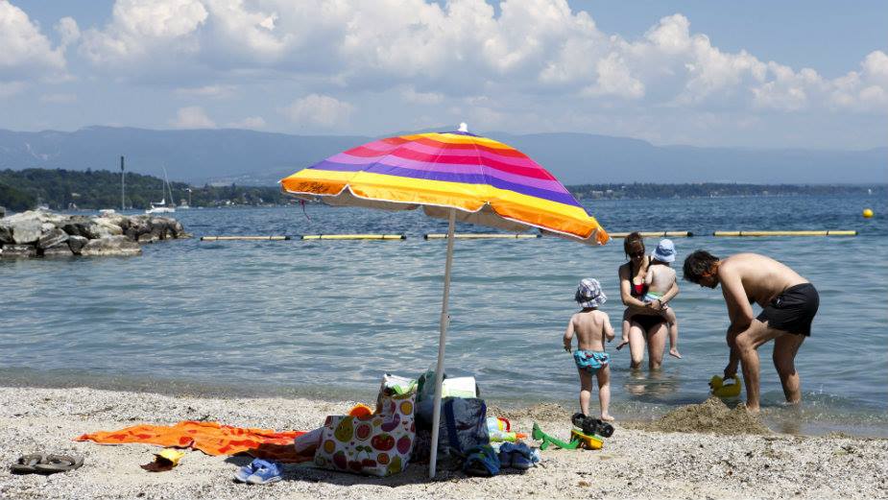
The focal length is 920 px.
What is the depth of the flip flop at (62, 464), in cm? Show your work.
Edge pixels: (36, 464), (82, 464)
Actual size ≈ 31.3 cm
Size in pixels = 82 - 36 = 46 px
Depth = focal length * actual size / size in pixels = 920 * 31.3 / 46 = 626.0 cm
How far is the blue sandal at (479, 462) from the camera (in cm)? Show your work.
Edge pixels: (462, 464), (500, 464)
Actual size ≈ 26.5 cm
Size in pixels = 500 - 462 = 38 px
Depth = focal length * actual size / size in pixels = 920 * 26.5 / 38 = 641.6 cm
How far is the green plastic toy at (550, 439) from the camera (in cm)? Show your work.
Edge pixels: (531, 429), (579, 447)
Actual size ≈ 39.7 cm
Size in pixels = sqrt((579 - 531)^2 + (447 - 429)^2) = 51 px
Depth = focal length * actual size / size in pixels = 920 * 39.7 / 51 = 716.2 cm
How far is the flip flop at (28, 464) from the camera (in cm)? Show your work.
Edge pixels: (10, 466), (41, 462)
Actual size ≈ 20.7 cm
Size in pixels = sqrt((41 - 10)^2 + (466 - 462)^2) = 31 px
Depth = focal length * actual size / size in pixels = 920 * 20.7 / 31 = 614.3 cm
